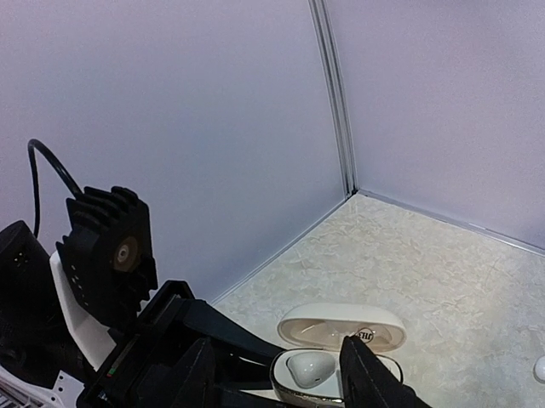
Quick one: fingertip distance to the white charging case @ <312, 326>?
21 mm

